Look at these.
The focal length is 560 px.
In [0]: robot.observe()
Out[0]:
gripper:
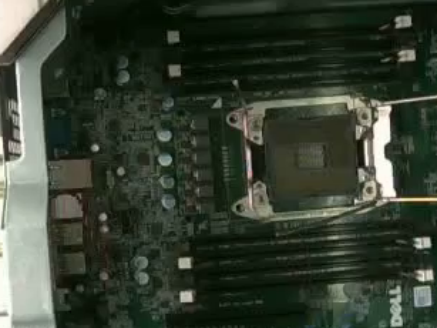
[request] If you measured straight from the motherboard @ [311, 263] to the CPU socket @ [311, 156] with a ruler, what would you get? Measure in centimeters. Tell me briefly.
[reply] It comes to 6.8 cm.
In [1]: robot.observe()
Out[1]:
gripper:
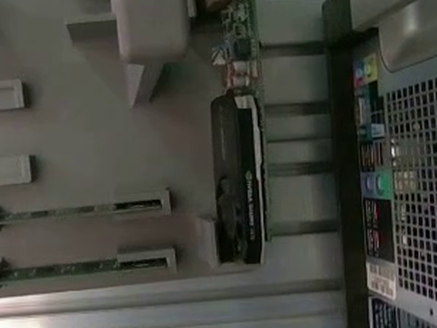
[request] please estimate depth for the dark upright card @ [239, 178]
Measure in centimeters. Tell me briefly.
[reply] It's about 29.8 cm away.
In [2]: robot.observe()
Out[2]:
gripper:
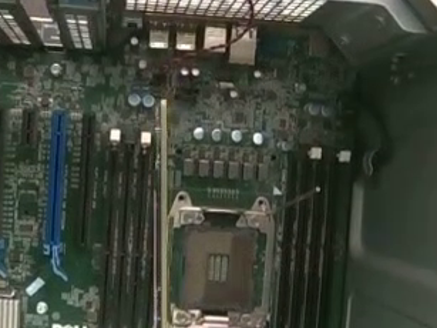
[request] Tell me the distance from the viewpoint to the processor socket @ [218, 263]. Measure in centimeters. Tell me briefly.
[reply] I'd estimate 39.7 cm.
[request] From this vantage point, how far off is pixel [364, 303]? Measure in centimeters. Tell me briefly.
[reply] Close to 38.8 cm.
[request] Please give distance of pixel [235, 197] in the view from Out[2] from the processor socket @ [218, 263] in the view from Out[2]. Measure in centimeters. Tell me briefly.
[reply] approx 4.8 cm
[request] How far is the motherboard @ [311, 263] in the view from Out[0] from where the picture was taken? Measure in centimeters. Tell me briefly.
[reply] Approximately 36.6 cm.
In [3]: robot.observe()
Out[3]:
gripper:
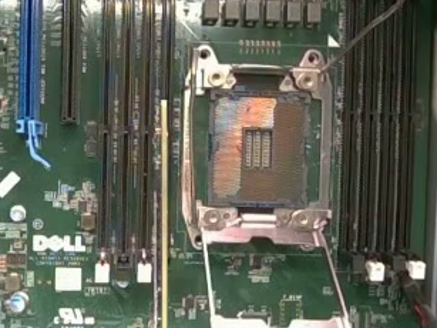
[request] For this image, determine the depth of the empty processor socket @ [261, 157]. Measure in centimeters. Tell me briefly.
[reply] Roughly 29.5 cm.
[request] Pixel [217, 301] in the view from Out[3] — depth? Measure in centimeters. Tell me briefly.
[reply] 29.3 cm, roughly.
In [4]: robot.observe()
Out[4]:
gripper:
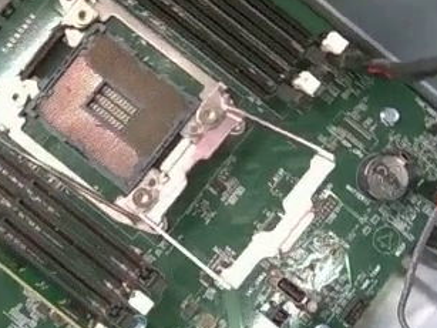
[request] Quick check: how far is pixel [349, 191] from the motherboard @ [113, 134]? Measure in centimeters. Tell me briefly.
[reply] That's roughly 10.9 cm.
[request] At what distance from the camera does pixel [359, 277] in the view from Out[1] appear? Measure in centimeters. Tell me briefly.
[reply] Somewhere near 37.4 cm.
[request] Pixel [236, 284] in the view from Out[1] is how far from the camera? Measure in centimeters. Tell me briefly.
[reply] The camera is 37.8 cm from pixel [236, 284] in the view from Out[1].
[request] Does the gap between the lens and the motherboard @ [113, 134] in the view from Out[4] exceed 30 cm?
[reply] no
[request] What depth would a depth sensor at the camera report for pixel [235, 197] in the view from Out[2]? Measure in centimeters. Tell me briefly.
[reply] The camera is 40.0 cm from pixel [235, 197] in the view from Out[2].
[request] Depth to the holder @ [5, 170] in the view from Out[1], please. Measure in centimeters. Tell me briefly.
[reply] Its depth is about 33.6 cm.
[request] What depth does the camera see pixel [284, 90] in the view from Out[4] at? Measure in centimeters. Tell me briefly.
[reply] Somewhere near 24.0 cm.
